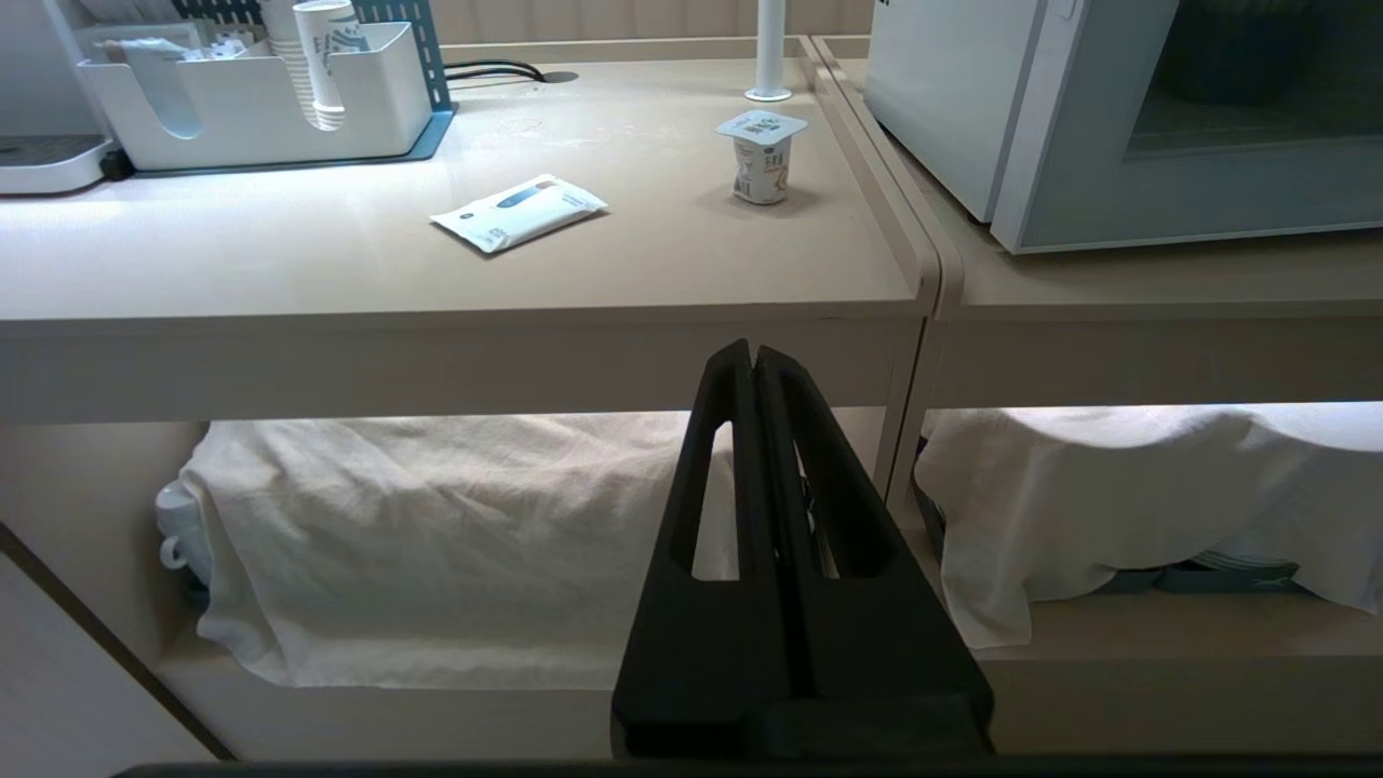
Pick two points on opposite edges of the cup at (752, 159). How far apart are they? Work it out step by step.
Physical size ~ 7.7 cm
Endpoints: (741, 198), (766, 111)
Size in pixels = sqrt((766 - 741)**2 + (198 - 111)**2) = 91 px
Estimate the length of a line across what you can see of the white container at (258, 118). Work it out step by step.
Physical size ~ 9.9 cm
Endpoints: (250, 57), (265, 163)
Size in pixels = sqrt((265 - 250)**2 + (163 - 57)**2) = 107 px
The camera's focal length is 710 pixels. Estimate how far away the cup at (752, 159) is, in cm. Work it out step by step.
Depth = focal length * physical size / size in pixels = 710 * 7.7 / 91 = 60.1 cm
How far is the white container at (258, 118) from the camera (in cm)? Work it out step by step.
Depth = focal length * physical size / size in pixels = 710 * 9.9 / 107 = 65.7 cm
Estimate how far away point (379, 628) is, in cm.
84.4
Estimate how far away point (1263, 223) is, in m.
0.522
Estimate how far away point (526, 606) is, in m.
0.830
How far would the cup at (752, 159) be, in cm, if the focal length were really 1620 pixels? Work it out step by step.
Depth = focal length * physical size / size in pixels = 1620 * 7.7 / 91 = 137.1 cm
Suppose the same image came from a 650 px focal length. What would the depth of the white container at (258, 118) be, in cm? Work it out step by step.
Depth = focal length * physical size / size in pixels = 650 * 9.9 / 107 = 60.1 cm
